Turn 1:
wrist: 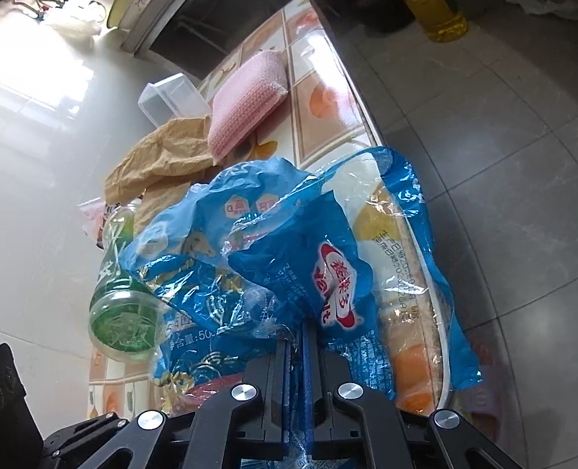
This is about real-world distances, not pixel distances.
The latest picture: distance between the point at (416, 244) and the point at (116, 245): 24.1 centimetres
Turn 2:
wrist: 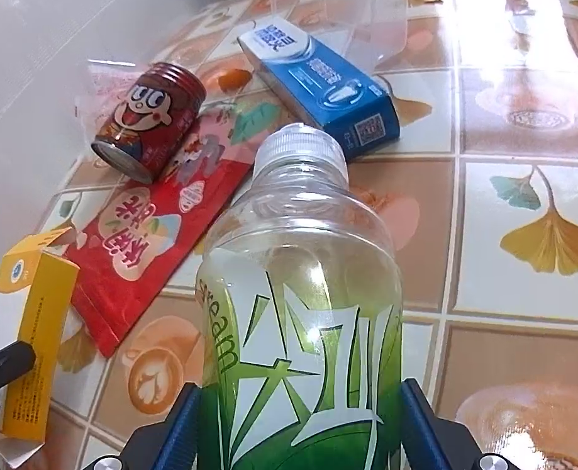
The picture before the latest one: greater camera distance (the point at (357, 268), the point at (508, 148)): the point at (508, 148)
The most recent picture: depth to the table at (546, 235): 15.7 centimetres
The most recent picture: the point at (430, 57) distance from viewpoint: 27.2 centimetres
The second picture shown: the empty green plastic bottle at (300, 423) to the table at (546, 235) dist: 14.7 centimetres
